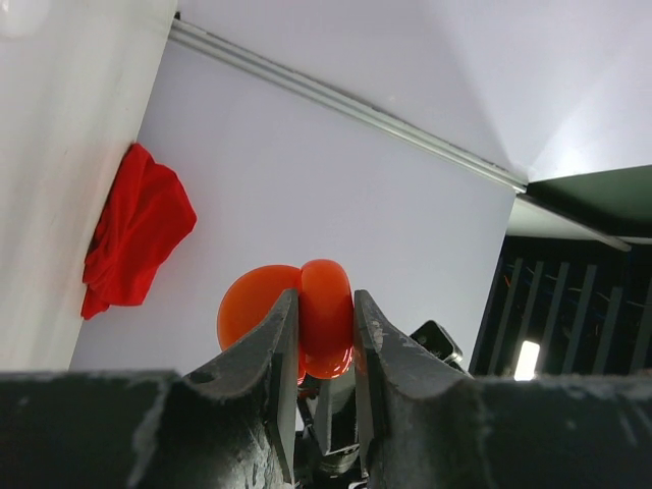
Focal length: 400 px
Depth-wise, which is further back, the spot at pixel [17, 288] or the spot at pixel [420, 384]? The spot at pixel [17, 288] is further away.
Range to the spot at pixel [477, 237]? The depth is 40.9 inches.
how far away is the spot at pixel [530, 366] from the camera in this shot The spot at pixel [530, 366] sits about 81.7 inches away.
From the camera, how far is the spot at pixel [471, 201]? Maybe 40.2 inches.
Roughly how far is the spot at pixel [155, 225] from the spot at pixel [420, 384] in the actual scene? Somewhere around 25.2 inches.
